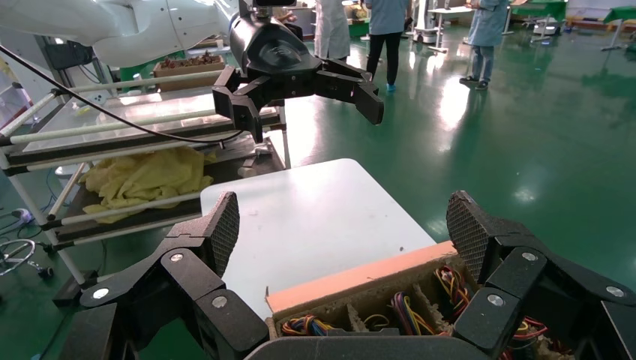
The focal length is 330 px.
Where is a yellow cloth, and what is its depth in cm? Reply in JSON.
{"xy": [143, 175], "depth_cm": 152.0}
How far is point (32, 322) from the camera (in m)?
1.560
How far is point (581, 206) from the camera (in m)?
2.037
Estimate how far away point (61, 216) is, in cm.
157.1
